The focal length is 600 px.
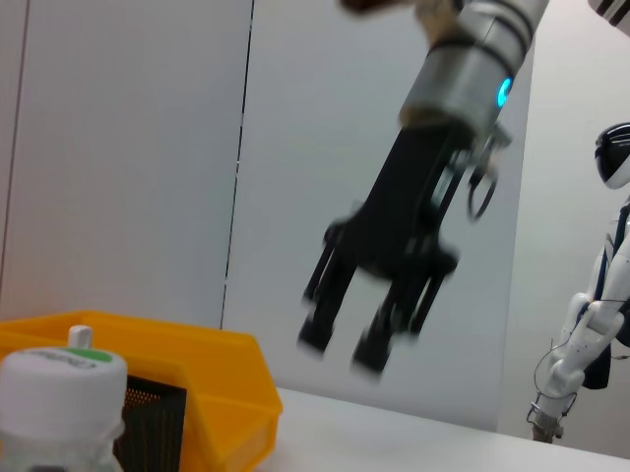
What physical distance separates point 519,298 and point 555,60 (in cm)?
96.6

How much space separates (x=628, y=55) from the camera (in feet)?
7.651

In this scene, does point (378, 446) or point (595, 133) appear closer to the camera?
point (378, 446)

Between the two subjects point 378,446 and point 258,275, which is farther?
point 258,275

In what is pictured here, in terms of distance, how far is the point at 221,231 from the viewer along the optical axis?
2.820 ft

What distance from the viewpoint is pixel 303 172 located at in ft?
2.777

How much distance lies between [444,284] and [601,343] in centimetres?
115.7

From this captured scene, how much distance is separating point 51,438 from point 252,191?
0.722m

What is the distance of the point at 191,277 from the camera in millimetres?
797

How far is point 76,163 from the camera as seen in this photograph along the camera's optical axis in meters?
0.592

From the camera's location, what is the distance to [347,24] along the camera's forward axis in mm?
842

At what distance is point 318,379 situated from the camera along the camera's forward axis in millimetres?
819

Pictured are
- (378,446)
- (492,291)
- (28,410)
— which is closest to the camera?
(28,410)

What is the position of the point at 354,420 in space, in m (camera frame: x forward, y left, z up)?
(0.718, -0.055, -0.217)

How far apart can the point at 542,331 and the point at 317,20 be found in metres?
1.919

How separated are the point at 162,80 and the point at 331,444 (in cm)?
45.5

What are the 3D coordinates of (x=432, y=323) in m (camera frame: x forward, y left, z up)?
(0.776, -0.160, -0.109)

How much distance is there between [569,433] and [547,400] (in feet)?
2.475

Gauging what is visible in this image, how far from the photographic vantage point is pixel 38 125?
0.548 metres

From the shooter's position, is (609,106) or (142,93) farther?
(609,106)

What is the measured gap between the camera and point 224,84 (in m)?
0.840

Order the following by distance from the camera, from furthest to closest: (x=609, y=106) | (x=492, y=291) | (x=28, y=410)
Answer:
(x=609, y=106), (x=492, y=291), (x=28, y=410)

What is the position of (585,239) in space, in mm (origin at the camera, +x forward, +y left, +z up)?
(2365, -1080, -3)
